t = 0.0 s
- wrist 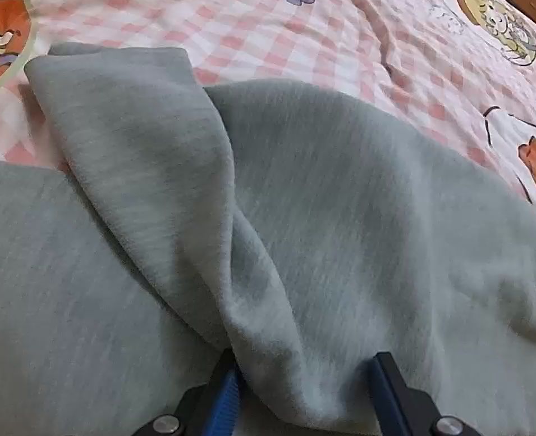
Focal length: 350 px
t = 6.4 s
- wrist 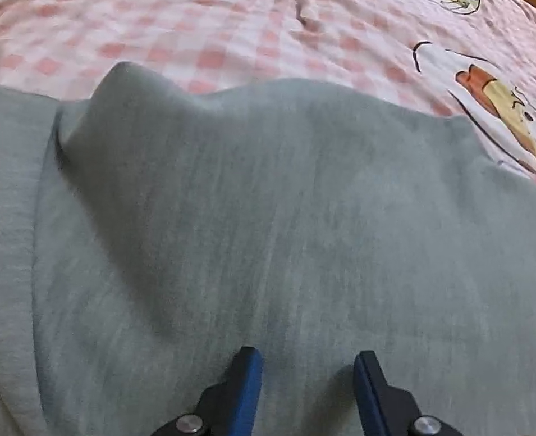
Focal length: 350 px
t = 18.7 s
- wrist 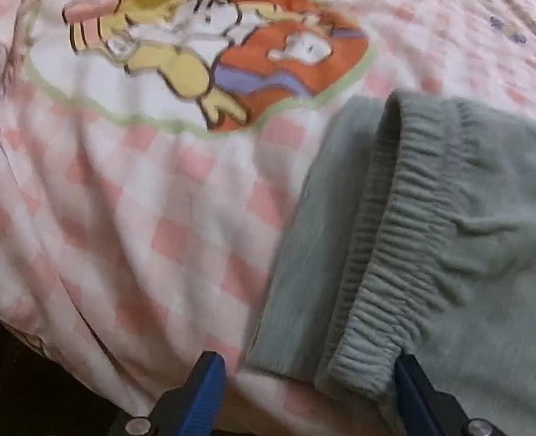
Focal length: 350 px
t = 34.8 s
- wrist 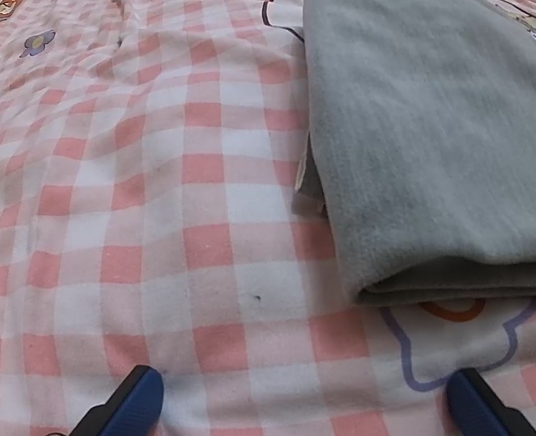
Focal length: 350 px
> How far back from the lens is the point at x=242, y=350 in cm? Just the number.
9.2
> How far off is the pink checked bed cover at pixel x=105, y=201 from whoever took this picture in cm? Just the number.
13.5
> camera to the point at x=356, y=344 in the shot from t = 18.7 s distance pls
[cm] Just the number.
10.1
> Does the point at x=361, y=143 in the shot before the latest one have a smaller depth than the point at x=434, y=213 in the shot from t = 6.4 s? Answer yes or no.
Yes.
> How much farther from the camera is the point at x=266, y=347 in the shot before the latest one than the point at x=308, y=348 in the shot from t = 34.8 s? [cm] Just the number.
3.0
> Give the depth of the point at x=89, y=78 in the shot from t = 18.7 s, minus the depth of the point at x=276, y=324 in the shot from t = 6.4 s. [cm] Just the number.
5.9
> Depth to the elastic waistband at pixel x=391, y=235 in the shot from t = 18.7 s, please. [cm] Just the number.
10.9
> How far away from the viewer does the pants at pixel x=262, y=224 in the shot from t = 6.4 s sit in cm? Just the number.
12.9
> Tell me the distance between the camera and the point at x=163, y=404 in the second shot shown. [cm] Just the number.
9.9
